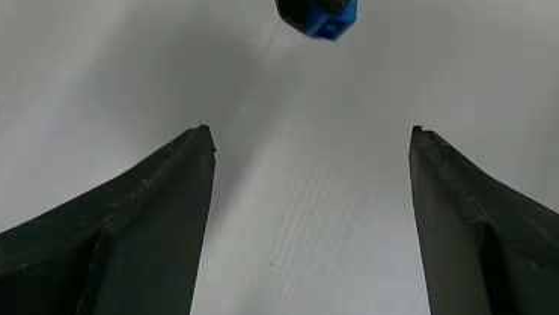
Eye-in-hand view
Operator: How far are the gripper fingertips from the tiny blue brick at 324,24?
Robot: From the end effector fingertips to the tiny blue brick at 324,24 it is 0.031m.
